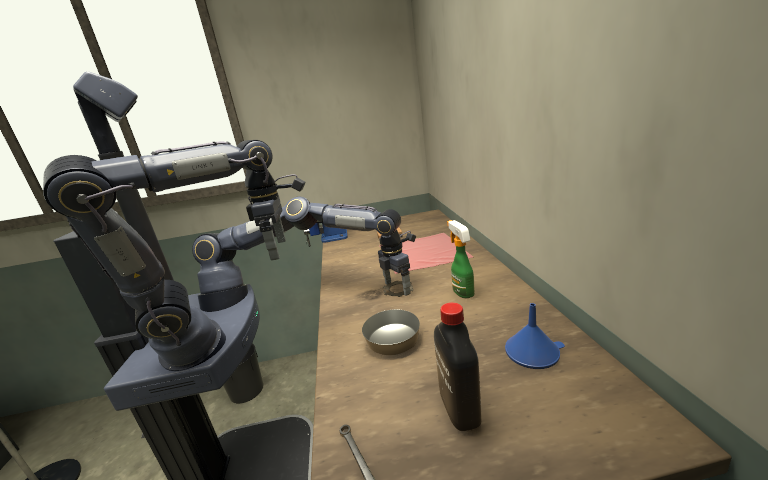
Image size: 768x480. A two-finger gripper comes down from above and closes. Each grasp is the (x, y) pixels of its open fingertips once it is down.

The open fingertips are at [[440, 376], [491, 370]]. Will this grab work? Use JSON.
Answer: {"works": false, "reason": "misses"}

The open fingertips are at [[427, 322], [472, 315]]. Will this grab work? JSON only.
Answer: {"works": true}

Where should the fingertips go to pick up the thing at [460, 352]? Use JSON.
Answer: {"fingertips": [[431, 330], [473, 317]]}

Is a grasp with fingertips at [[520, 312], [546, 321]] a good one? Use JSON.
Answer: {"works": true}

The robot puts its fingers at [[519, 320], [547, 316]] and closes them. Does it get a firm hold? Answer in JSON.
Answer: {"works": true}

